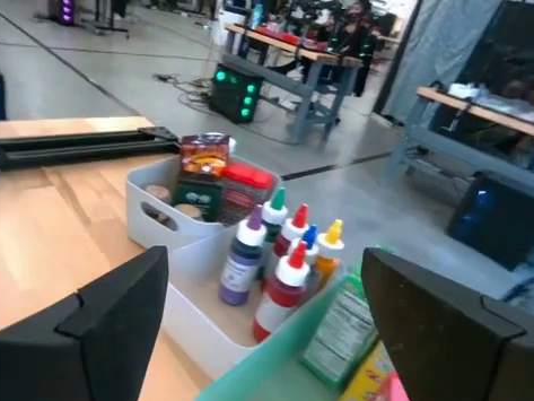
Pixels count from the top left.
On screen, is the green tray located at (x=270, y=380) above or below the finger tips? below
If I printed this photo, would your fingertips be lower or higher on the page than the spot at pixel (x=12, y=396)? higher
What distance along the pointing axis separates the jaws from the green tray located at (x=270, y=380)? roughly 16.1 centimetres
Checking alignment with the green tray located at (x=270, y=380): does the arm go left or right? right
